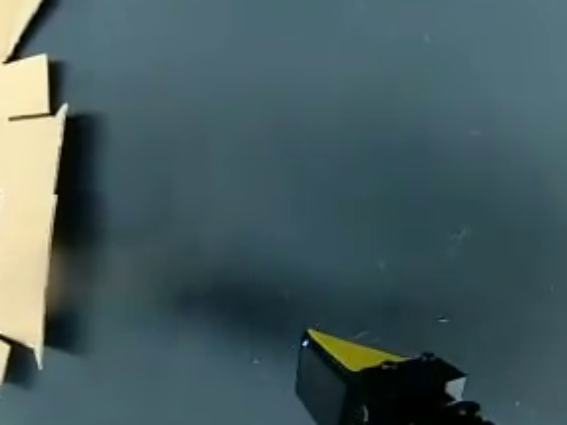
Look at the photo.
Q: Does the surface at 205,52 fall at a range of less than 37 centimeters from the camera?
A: Yes.
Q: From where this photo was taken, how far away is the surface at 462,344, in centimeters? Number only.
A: 17.2
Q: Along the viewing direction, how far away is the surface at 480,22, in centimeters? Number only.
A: 17.6
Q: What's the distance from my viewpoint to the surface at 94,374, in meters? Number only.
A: 0.199
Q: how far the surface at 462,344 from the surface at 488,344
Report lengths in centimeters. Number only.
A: 1.4
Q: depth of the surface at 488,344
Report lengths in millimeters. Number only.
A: 170
